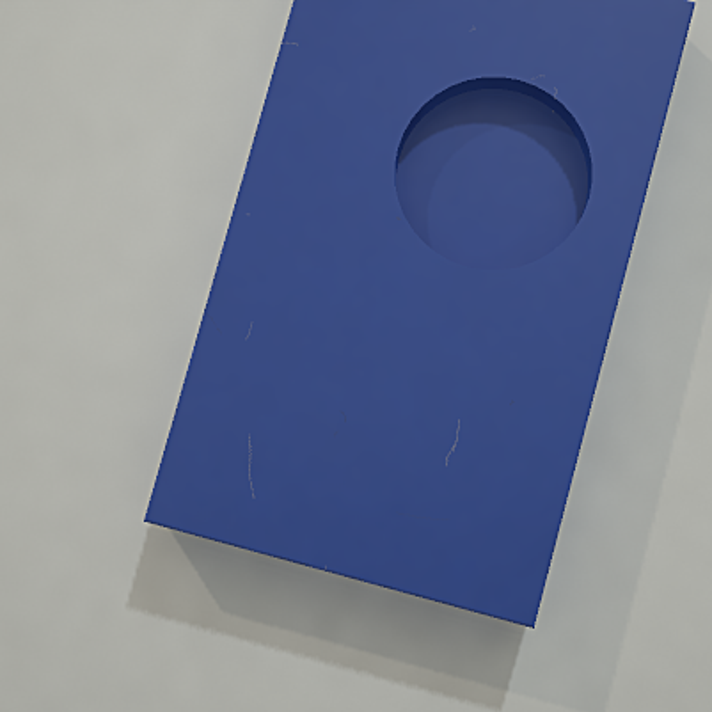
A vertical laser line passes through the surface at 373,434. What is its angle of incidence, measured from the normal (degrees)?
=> 0°
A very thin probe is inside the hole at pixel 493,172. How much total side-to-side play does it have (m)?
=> 0.036 meters
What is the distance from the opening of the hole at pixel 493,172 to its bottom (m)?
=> 0.005 meters
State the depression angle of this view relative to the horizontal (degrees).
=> 80°
